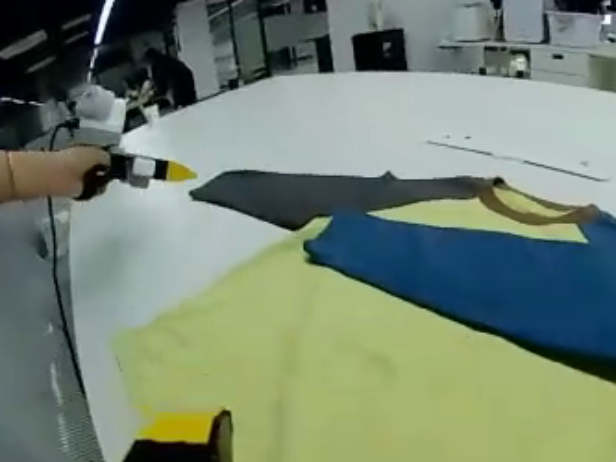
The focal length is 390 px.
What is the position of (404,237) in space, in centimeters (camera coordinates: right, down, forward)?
(9.0, 0.6, 36.0)

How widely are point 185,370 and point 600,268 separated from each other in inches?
13.54

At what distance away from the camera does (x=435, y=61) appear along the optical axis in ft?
8.86

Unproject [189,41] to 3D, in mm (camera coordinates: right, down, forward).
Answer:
(-2170, -2995, 5724)

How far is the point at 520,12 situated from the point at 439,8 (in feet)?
2.87

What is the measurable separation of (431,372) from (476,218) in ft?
0.63

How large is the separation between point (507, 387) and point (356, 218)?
0.24 meters

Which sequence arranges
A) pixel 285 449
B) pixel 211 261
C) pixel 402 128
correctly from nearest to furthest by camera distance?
pixel 285 449 → pixel 211 261 → pixel 402 128

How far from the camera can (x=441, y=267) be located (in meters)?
0.31

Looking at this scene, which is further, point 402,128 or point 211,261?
point 402,128

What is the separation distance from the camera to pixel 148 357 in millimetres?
311

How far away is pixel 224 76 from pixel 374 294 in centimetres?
657.7

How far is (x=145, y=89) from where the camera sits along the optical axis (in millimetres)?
4721

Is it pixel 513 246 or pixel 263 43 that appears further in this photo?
pixel 263 43

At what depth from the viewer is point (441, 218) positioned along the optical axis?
0.37 m

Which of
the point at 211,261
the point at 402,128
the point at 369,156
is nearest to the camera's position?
the point at 211,261

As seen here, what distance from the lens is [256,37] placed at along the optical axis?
6067mm

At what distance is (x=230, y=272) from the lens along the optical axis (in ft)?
1.29

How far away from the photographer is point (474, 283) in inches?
10.96

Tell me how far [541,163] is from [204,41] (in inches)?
257.16

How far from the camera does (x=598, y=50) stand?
163.3 cm

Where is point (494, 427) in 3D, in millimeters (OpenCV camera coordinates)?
(96, 111, 178)

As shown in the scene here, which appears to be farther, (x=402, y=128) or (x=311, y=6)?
(x=311, y=6)
